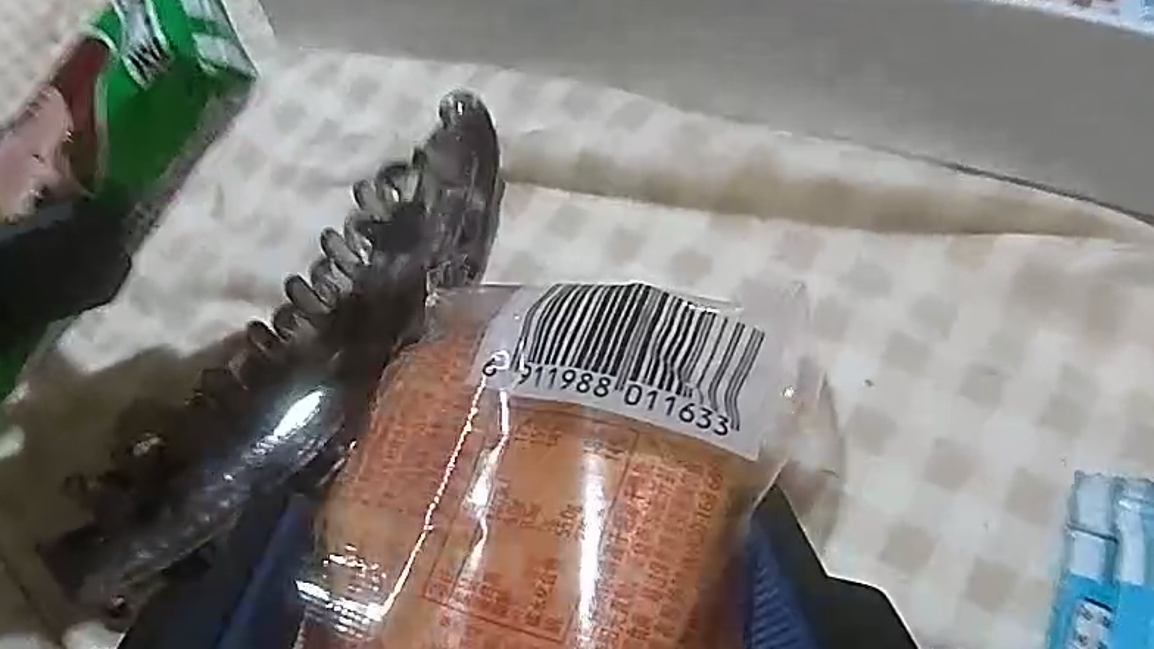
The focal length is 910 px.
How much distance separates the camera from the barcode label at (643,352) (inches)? About 4.4 inches
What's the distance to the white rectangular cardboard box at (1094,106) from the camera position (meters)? About 0.126 meters
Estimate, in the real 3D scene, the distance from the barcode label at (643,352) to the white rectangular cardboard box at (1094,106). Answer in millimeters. About 88 millimeters
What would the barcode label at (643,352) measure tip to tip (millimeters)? About 37 millimeters
